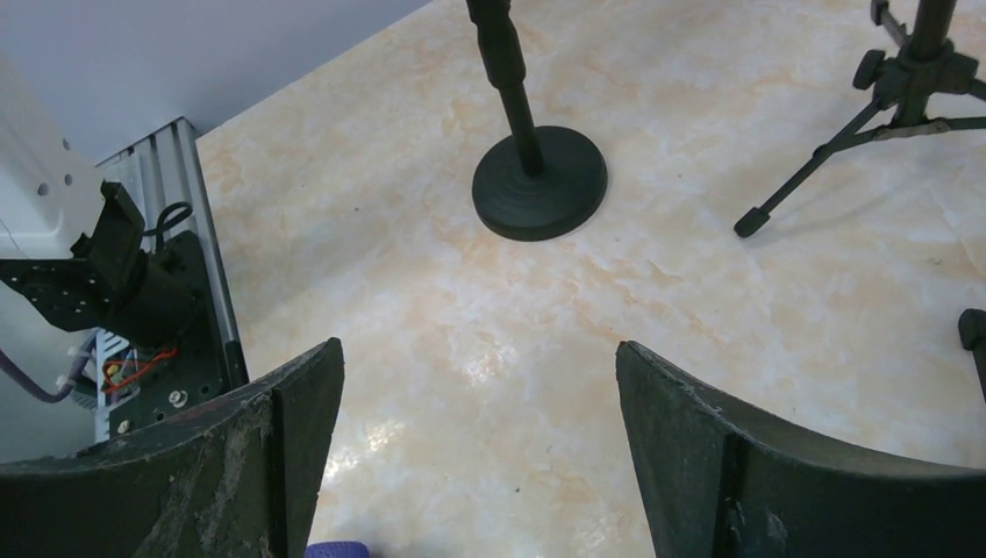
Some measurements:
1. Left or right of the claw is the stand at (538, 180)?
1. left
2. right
2. right
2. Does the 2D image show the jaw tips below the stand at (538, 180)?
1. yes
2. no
1. yes
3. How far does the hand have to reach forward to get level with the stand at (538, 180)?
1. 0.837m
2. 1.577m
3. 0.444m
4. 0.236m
4. 0.236m
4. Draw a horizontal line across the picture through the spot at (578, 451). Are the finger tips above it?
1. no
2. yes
2. yes
